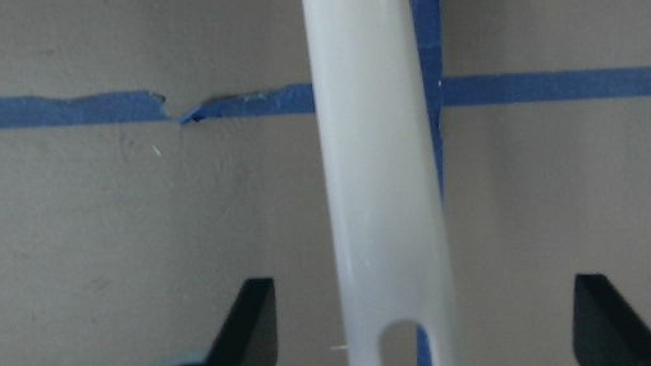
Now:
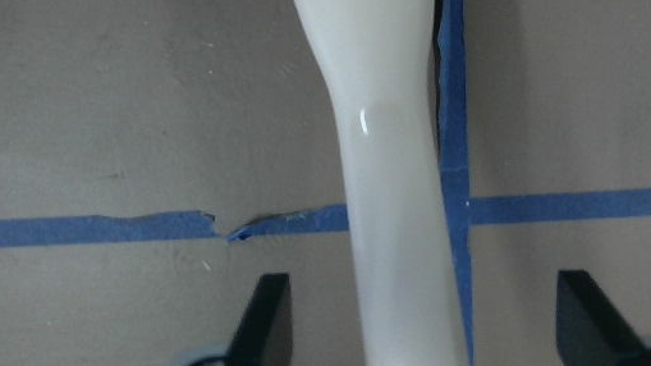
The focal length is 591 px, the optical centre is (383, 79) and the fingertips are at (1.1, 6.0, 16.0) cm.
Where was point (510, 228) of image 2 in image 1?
[485, 110]
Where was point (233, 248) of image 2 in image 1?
[186, 132]
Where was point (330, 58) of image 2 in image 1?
out of view
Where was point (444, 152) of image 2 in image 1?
[417, 26]
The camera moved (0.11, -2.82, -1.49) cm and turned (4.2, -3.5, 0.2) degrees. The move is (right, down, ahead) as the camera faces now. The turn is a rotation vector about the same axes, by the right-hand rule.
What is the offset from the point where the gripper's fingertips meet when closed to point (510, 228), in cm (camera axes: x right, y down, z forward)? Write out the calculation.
Match in image 1: (485, 110)
Lens distortion: small
Without the rotation = (485, 110) rotated by (-4.2, 3.5, -0.2) degrees = (524, 154)
Parallax in y = 154 - 228 = -74 px
Pixels from centre = 154 - 79 = 75 px
Depth = (focal length * move down - pixels from centre * move ahead) / parallax = (591 * (-2.82) - 75 * (-1.49)) / (-74) = (-1666.62 - (-111.75)) / (-74) = -1554.87 / (-74) = 21.0 cm
Right of the camera = (x - centre x) * depth / focal length = (510 - 383) * 21.0 / 591 = 4.5 cm
Down from the camera = (y - centre y) * depth / focal length = (228 - 79) * 21.0 / 591 = 5.3 cm
From the fingertips = (right, down, depth) - fingertips = (4.5, 5.3, 21.0) - (1.1, 6.0, 16.0) = (3.4, -0.7, 5.0) cm
Between the fingers? no
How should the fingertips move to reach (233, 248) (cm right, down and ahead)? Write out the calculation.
Match in image 1: (186, 132)
Lens distortion: small
Without the rotation = (186, 132) rotated by (-4.2, 3.5, -0.2) degrees = (224, 175)
Parallax in y = 175 - 248 = -73 px
Pixels from centre = 175 - 79 = 96 px
Depth = (focal length * move down - pixels from centre * move ahead) / parallax = (591 * (-2.82) - 96 * (-1.49)) / (-73) = (-1666.62 - (-143.04)) / (-73) = -1523.58 / (-73) = 20.9 cm
Right of the camera = (x - centre x) * depth / focal length = (233 - 383) * 20.9 / 591 = -5.3 cm
Down from the camera = (y - centre y) * depth / focal length = (248 - 79) * 20.9 / 591 = 6.0 cm
From the fingertips = (right, down, depth) - fingertips = (-5.3, 6.0, 20.9) - (1.1, 6.0, 16.0) = (-6.4, 0.0, 4.9) cm
Between the fingers? no
